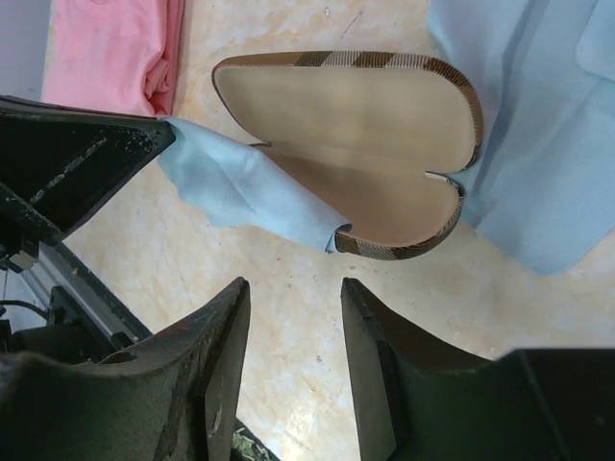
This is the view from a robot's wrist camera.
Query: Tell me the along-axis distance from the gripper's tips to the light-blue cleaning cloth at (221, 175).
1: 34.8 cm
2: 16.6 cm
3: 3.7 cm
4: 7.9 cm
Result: 4: 7.9 cm
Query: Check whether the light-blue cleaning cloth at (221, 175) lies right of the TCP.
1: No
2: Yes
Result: 1: No
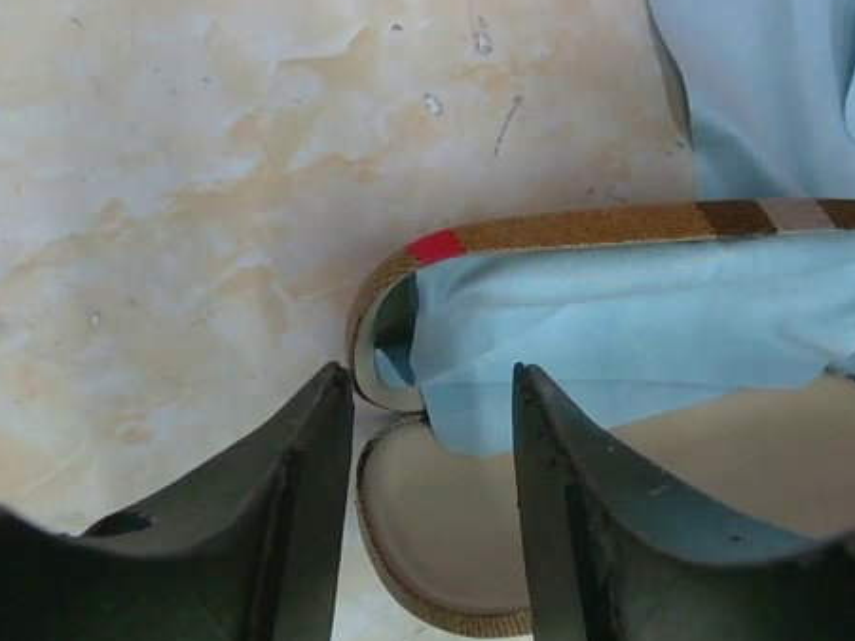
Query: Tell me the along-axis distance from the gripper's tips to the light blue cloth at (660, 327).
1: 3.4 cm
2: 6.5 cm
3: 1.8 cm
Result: 1: 3.4 cm
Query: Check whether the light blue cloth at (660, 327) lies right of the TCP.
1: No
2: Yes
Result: 2: Yes
